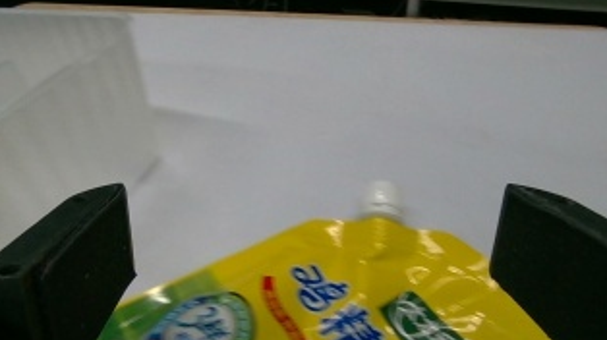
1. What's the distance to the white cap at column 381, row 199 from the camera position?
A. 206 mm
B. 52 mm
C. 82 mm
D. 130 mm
A
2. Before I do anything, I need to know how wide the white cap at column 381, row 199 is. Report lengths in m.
0.017 m
